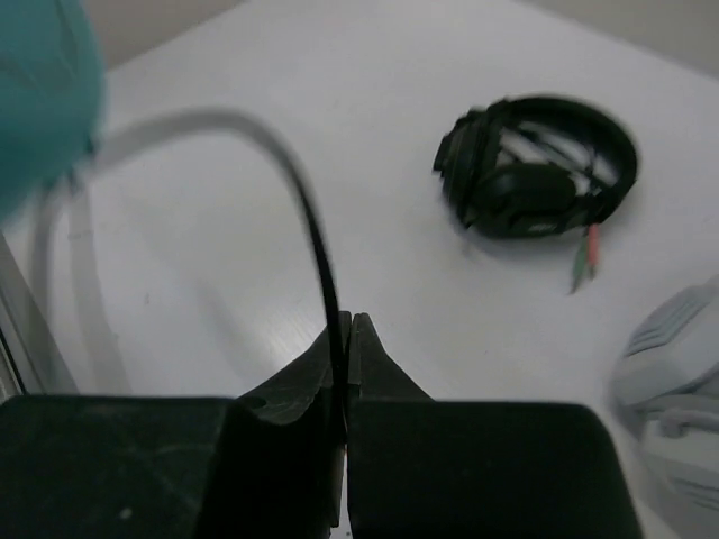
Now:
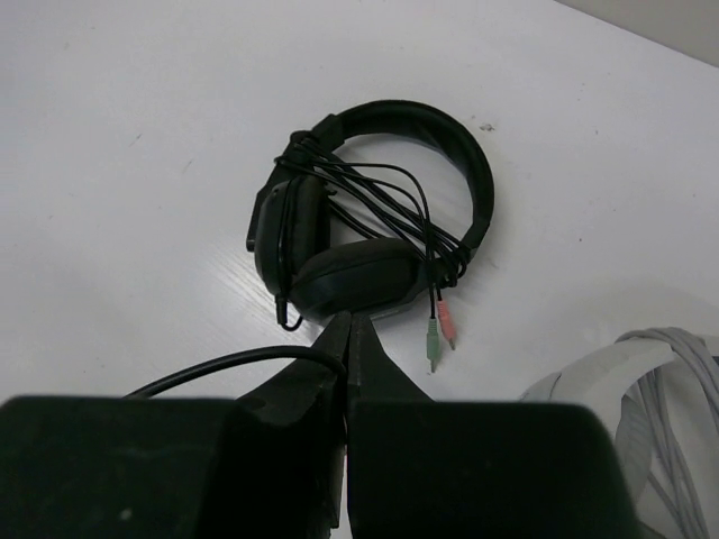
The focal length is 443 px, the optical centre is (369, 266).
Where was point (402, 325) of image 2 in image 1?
[546, 256]
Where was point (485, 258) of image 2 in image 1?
[622, 221]
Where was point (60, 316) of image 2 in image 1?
[253, 208]
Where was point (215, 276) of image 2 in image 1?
[388, 200]
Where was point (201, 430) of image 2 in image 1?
on the gripper
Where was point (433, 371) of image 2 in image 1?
[572, 292]
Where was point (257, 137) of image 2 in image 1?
[434, 118]
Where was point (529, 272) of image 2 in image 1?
[660, 236]
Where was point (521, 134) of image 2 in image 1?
[653, 145]
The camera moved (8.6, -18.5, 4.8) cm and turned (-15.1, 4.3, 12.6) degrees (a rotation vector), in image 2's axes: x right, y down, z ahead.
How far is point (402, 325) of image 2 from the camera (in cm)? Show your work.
Match in image 1: (546, 256)
Lens distortion: small
Corrected for the turn = (546, 256) rotated by (15.1, -4.3, -12.6) degrees = (497, 102)
Parallax in y = 102 - 325 = -223 px
Pixels from centre = 102 - 266 = -164 px
Depth = (focal length × move down - pixels from centre × move ahead) / parallax = (443 × (-18.5) - (-164) × 4.8) / (-223) = (-8195.5 - (-787.2)) / (-223) = -7408.3 / (-223) = 33.2 cm
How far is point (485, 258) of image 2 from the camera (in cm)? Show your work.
Match in image 1: (622, 221)
Lens distortion: small
Corrected for the turn = (622, 221) rotated by (15.1, -4.3, -12.6) degrees = (568, 47)
Parallax in y = 47 - 258 = -211 px
Pixels from centre = 47 - 266 = -219 px
Depth = (focal length × move down - pixels from centre × move ahead) / parallax = (443 × (-18.5) - (-219) × 4.8) / (-211) = (-8195.5 - (-1051.2)) / (-211) = -7144.3 / (-211) = 33.9 cm
